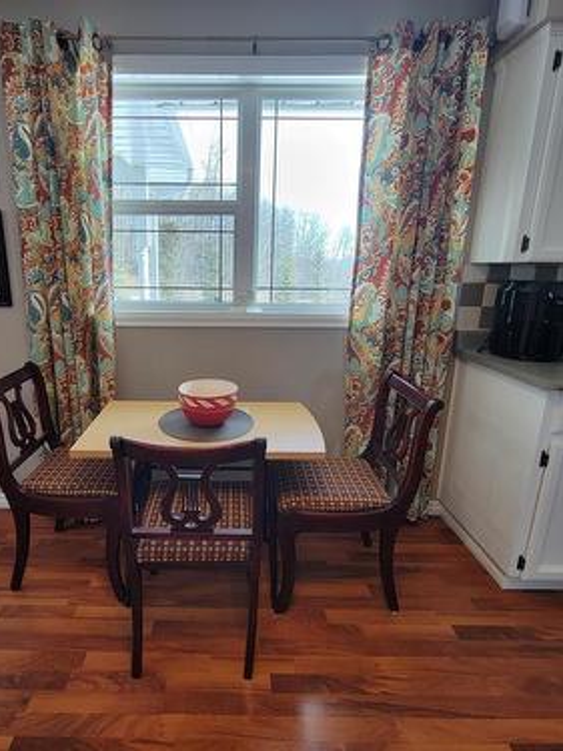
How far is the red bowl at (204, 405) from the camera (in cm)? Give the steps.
Opposite edges: (177, 398), (238, 398)
Physical size ≈ 22.0 cm
Size in the image = 238 − 177 = 61 px
Focal length ≈ 430 px
Distance = focal length × physical size ÷ size in the image = 430 × 22.0 ÷ 61 = 155.1 cm
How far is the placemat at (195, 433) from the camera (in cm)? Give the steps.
Opposite edges: (157, 425), (254, 425)
Physical size ≈ 36.0 cm
Size in the image = 254 − 157 = 97 px
Distance = focal length × physical size ÷ size in the image = 430 × 36.0 ÷ 97 = 159.6 cm
